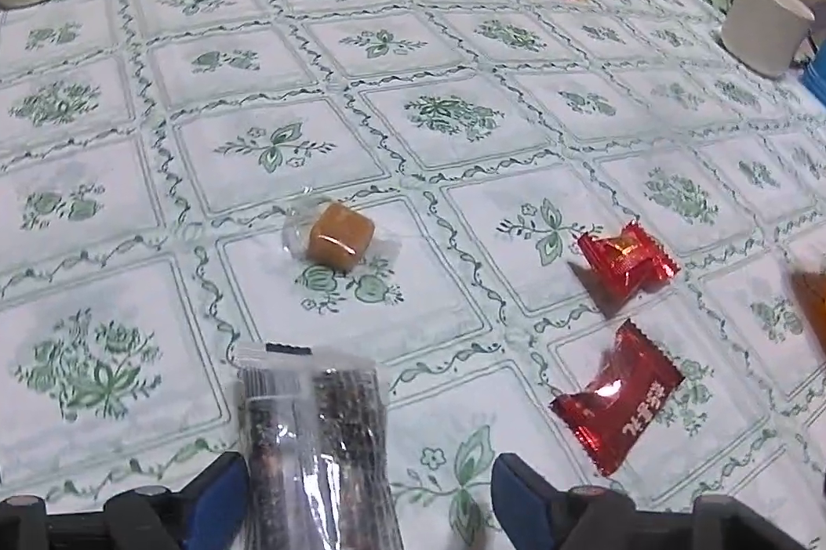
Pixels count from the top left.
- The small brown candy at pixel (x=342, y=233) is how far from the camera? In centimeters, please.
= 22.0
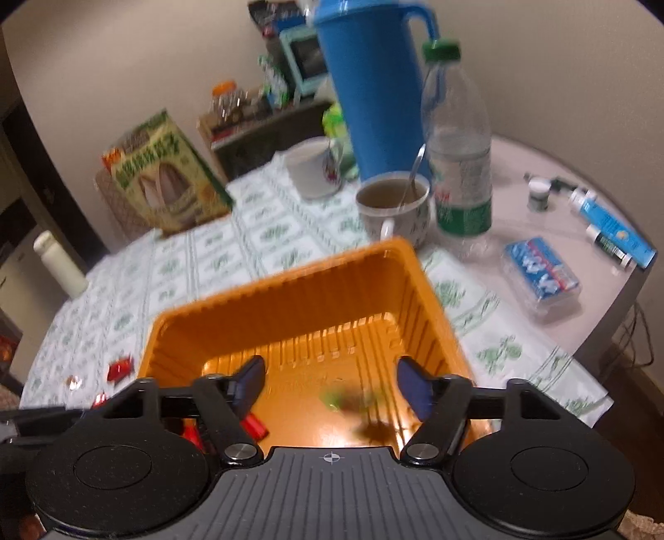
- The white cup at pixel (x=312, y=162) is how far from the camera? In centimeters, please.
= 45.8
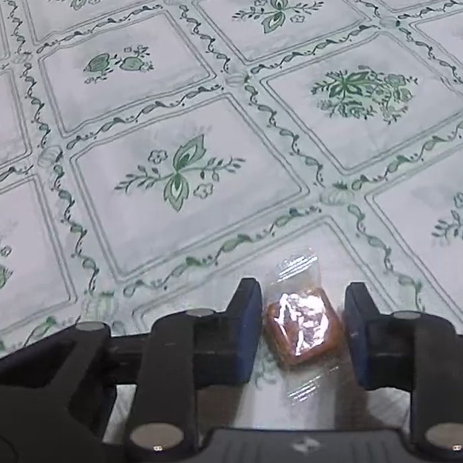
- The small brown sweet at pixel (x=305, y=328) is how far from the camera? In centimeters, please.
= 15.4
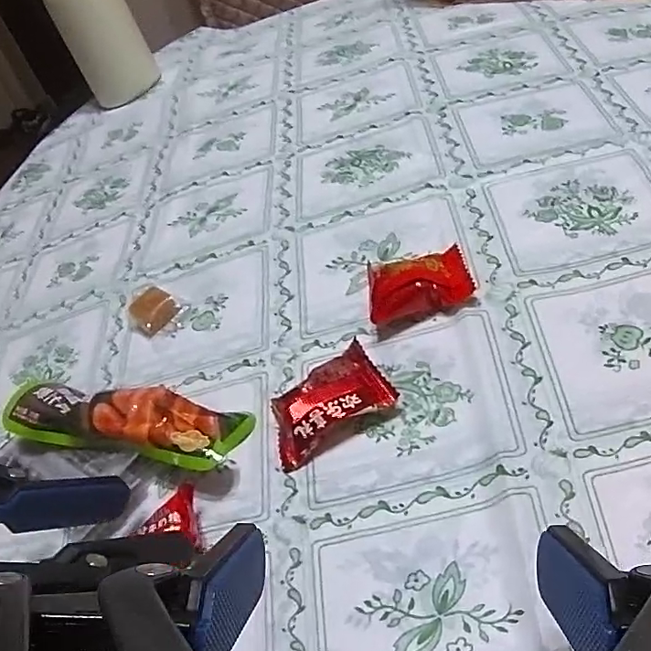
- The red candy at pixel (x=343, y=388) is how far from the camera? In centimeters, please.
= 26.7
